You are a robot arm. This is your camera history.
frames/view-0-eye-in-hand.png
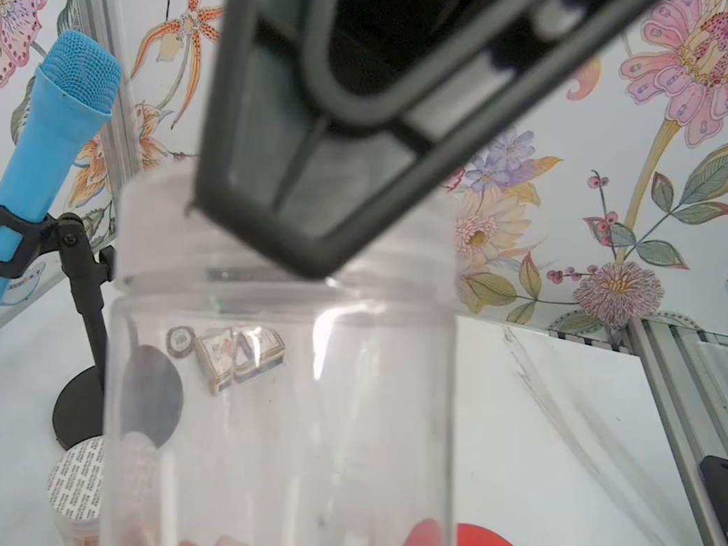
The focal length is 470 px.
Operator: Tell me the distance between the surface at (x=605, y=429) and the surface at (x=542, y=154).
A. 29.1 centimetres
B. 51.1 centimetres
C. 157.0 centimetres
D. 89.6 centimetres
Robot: A.
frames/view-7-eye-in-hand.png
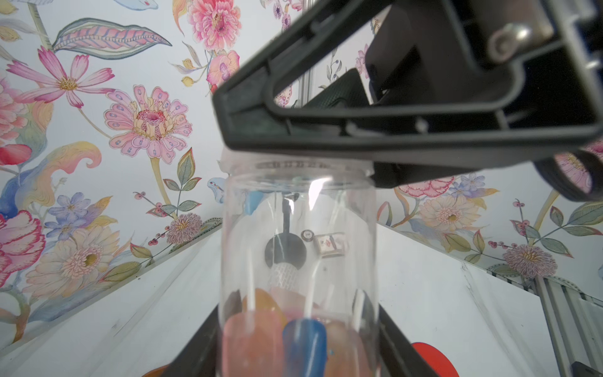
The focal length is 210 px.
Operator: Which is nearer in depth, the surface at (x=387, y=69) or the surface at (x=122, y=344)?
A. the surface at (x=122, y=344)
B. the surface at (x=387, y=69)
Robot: B.
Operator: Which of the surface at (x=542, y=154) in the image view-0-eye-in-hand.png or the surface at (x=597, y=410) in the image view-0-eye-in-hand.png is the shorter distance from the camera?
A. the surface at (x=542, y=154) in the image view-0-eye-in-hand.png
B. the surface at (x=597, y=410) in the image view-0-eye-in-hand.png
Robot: B.
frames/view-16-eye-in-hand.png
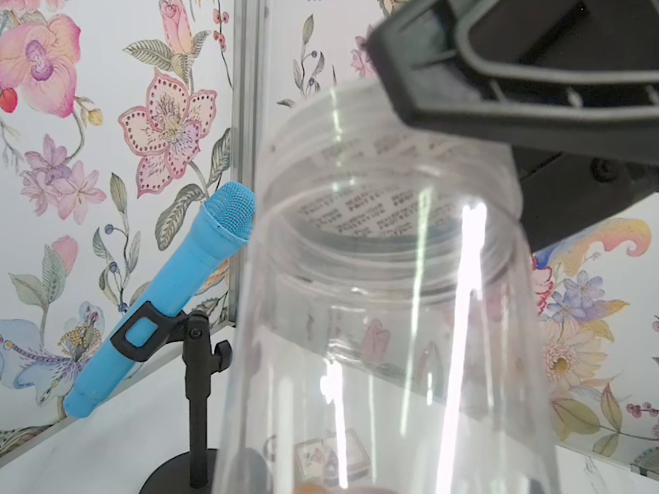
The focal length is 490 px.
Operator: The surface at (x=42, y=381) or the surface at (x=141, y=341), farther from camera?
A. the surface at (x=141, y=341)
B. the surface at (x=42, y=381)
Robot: B.
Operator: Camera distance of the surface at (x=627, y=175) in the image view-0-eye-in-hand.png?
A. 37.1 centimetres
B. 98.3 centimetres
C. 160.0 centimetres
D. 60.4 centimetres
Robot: D.
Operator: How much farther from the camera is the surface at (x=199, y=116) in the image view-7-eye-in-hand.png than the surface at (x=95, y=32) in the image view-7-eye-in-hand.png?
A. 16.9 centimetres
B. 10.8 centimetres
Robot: A.
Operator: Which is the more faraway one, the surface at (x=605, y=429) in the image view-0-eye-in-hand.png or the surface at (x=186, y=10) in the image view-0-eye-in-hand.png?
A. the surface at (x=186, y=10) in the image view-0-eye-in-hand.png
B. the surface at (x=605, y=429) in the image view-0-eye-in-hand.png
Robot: A.
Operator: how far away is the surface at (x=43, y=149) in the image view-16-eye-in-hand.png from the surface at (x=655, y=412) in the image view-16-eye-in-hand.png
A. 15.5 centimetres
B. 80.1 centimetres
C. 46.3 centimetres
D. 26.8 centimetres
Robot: B.
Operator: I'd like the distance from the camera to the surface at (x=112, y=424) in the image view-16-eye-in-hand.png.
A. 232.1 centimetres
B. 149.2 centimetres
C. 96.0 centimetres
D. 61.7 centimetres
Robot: D.
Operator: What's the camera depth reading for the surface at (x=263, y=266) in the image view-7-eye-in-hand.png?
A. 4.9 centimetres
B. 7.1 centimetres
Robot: B.
